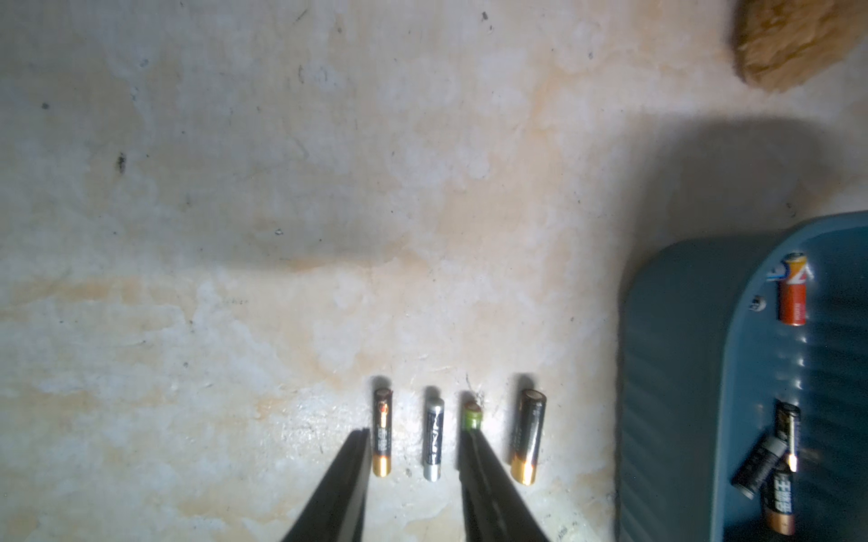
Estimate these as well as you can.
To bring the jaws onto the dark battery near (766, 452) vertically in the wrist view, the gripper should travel 0.111 m down.
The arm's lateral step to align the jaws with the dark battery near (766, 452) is 0.239 m to the right.
